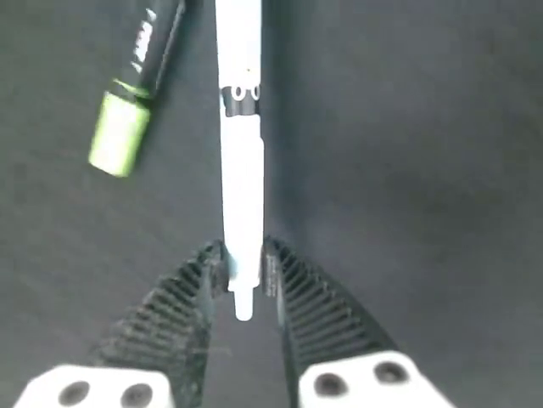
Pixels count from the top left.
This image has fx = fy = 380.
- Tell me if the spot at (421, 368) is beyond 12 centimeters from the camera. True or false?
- true
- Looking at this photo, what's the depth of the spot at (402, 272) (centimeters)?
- 15.9 centimeters
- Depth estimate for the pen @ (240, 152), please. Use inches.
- 4.3 inches
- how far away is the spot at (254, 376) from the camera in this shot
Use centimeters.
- 18.5 centimeters
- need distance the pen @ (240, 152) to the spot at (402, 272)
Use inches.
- 3.6 inches
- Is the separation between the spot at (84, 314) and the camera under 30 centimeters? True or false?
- true
